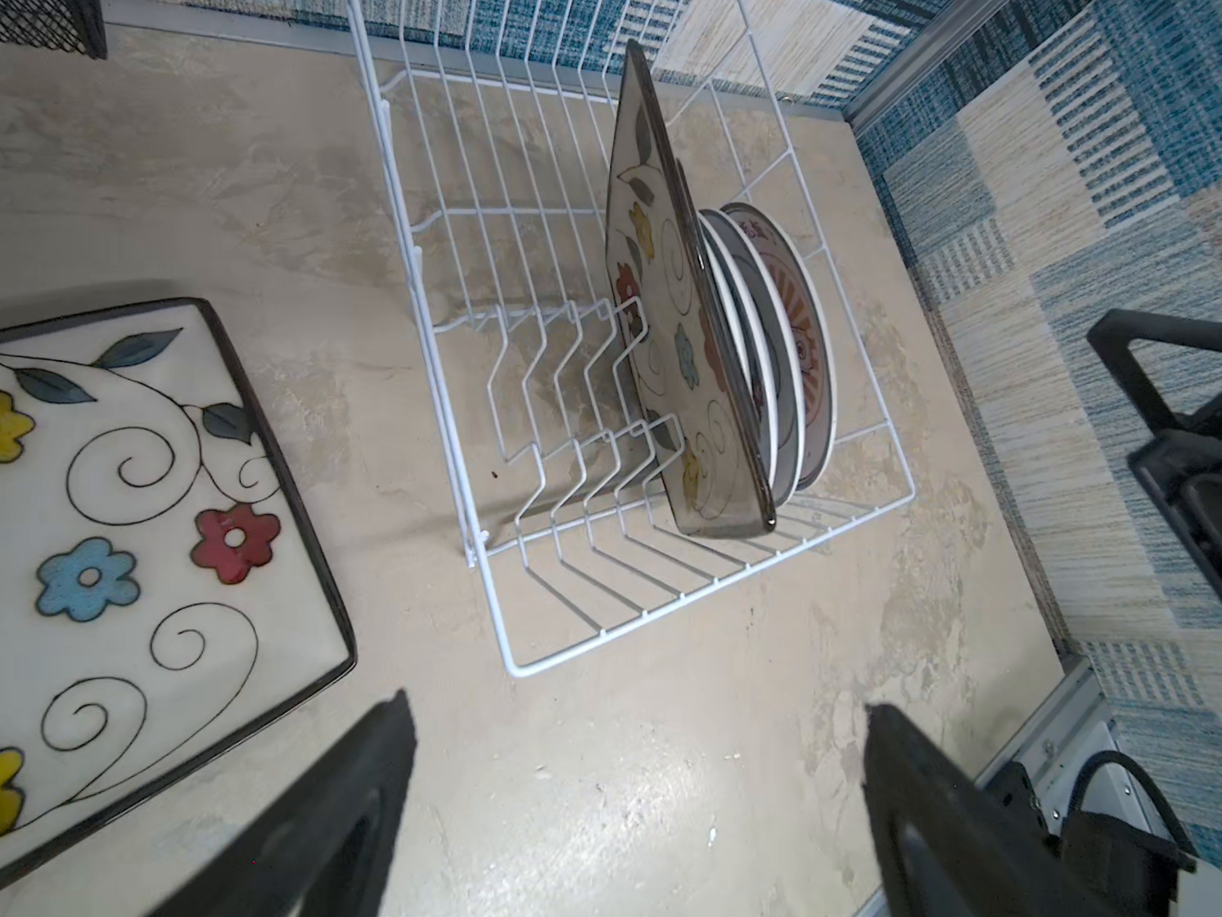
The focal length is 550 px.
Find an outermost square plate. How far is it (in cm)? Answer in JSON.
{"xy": [114, 616], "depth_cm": 25.4}
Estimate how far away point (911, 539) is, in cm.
58.0
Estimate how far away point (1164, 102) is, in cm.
53.8
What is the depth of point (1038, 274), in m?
0.653
